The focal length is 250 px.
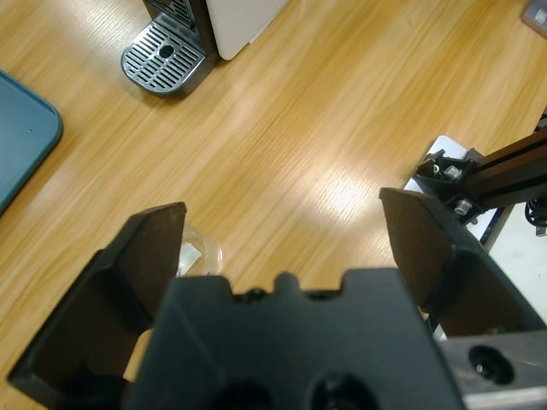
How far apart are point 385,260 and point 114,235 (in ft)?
1.063

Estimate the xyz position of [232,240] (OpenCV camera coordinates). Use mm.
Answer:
(-57, 23, 303)

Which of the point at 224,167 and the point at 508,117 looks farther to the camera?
the point at 508,117

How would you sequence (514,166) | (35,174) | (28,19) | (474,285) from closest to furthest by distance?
(474,285) < (514,166) < (35,174) < (28,19)

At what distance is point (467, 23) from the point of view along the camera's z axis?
361mm

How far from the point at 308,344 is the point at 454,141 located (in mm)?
378

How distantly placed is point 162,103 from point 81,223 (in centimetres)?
17.5

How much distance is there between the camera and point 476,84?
0.348 m

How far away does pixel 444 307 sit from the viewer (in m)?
0.083

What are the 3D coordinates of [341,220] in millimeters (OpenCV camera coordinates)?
(77, -1, 313)

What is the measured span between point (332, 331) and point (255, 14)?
0.378 m

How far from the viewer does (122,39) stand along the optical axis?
327 mm

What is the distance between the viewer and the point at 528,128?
343mm

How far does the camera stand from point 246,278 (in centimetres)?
29.9

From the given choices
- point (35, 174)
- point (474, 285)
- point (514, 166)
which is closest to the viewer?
point (474, 285)

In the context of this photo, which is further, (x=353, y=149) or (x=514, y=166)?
(x=353, y=149)

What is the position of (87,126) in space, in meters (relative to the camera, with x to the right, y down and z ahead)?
(-0.236, -0.117, 0.310)

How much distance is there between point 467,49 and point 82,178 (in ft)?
1.778

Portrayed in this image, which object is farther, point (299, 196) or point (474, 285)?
point (299, 196)

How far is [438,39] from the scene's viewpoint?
0.354 m

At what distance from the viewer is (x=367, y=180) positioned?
0.321 meters

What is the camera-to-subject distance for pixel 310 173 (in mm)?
319

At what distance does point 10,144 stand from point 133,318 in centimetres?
37.5
